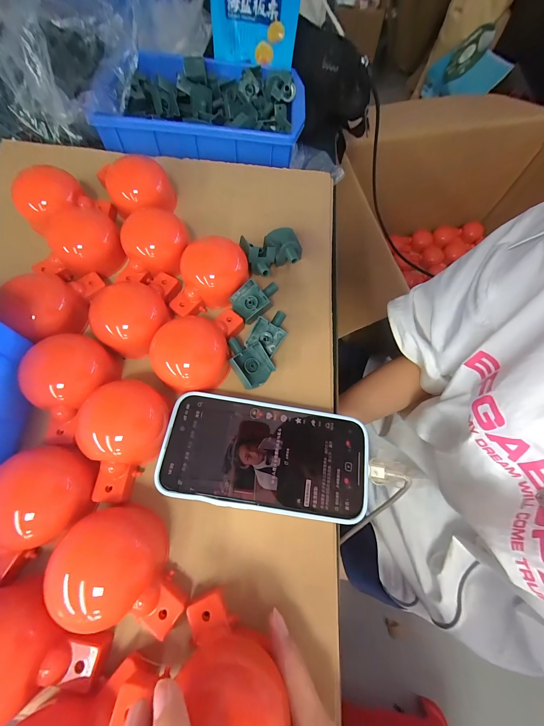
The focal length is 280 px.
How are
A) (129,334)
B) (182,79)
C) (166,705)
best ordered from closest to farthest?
1. (166,705)
2. (129,334)
3. (182,79)

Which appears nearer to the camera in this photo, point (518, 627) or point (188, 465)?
point (188, 465)

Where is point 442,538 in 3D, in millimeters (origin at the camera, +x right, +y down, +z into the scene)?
(203, 210, 332)

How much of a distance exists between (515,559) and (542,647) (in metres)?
0.227

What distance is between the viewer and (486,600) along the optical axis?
0.995 feet

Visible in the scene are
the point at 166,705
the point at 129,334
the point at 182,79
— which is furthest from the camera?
the point at 182,79

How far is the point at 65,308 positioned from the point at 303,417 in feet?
0.723

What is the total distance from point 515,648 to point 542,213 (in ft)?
1.438

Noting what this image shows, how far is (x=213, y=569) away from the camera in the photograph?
0.186 metres

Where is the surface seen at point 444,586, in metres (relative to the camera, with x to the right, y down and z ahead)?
(0.191, 0.248, 0.308)

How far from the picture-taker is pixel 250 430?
0.692 ft

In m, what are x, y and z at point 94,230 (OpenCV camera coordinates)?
(-0.164, -0.122, 0.257)

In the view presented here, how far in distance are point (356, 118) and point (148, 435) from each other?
0.585m

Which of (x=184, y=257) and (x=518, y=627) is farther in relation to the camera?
(x=518, y=627)

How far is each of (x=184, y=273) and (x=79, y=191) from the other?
0.141m

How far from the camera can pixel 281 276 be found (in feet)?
0.916

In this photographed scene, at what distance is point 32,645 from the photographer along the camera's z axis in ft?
0.498

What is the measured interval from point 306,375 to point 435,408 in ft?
0.514

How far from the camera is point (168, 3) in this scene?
0.477 m

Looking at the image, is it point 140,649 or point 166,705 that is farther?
point 140,649

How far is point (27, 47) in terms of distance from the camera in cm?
27.6

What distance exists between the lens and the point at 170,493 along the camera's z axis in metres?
0.189

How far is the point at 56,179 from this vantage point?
266 mm
